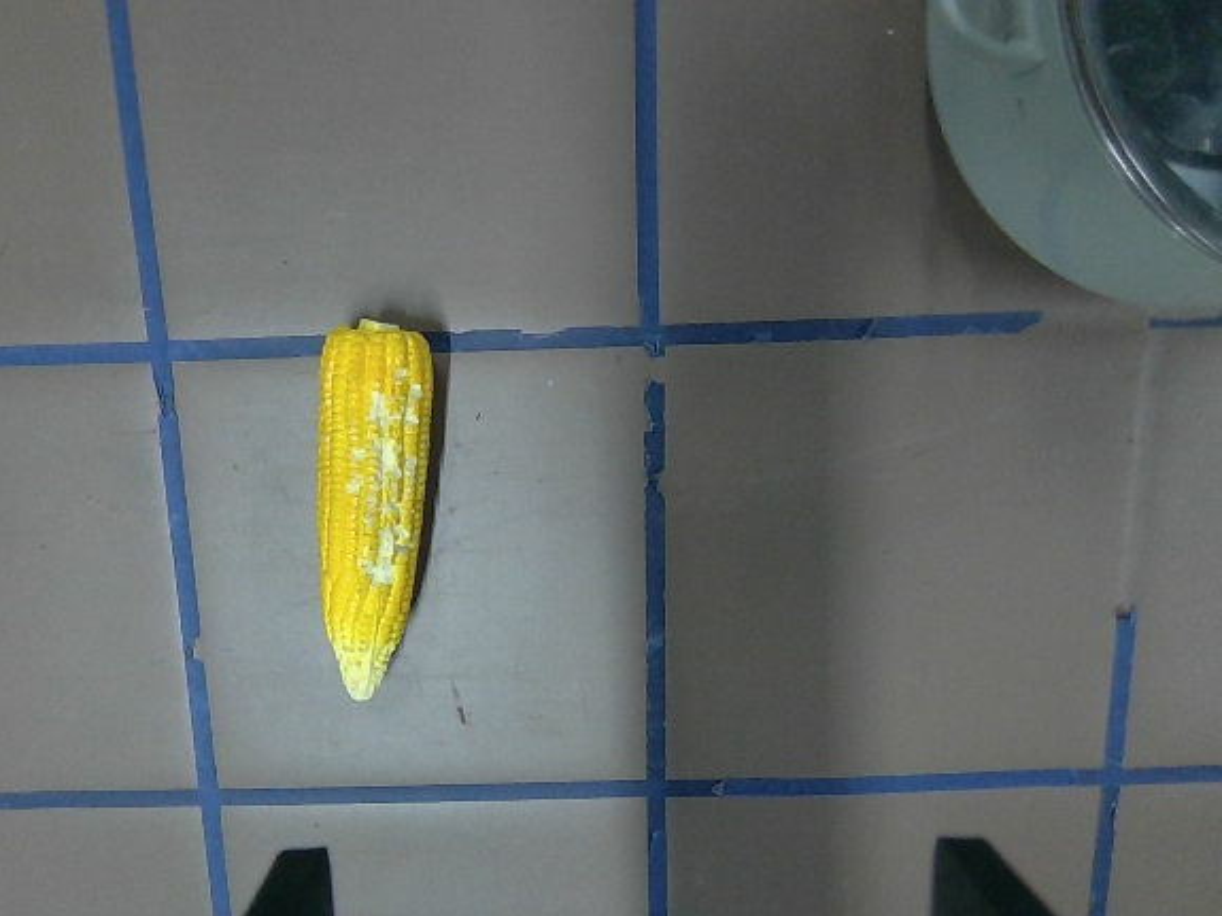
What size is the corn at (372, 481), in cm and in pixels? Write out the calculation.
Real size ≈ 17.4 cm
Endpoints: (364, 700), (379, 324)
Size in the image = √((379 − 364)² + (700 − 324)²) = 376 px
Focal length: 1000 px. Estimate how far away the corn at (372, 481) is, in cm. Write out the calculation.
Distance = focal length × real size ÷ size in the image = 1000 × 17.4 ÷ 376 = 46.3 cm
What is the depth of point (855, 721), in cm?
51.0
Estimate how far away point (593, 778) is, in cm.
51.9
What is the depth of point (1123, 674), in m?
0.503
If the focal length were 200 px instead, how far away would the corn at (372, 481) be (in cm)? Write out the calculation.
Distance = focal length × real size ÷ size in the image = 200 × 17.4 ÷ 376 = 9.3 cm
